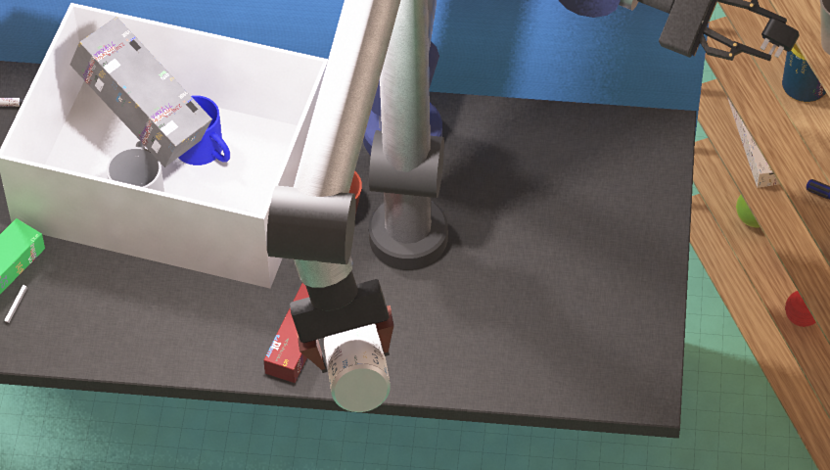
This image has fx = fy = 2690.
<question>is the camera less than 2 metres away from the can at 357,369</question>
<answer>No.</answer>
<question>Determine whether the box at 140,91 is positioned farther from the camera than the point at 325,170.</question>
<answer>Yes.</answer>
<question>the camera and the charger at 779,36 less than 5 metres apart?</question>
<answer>Yes.</answer>
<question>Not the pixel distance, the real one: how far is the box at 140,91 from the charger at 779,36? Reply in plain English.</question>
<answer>The segment joining the box at 140,91 and the charger at 779,36 has a length of 0.91 metres.</answer>
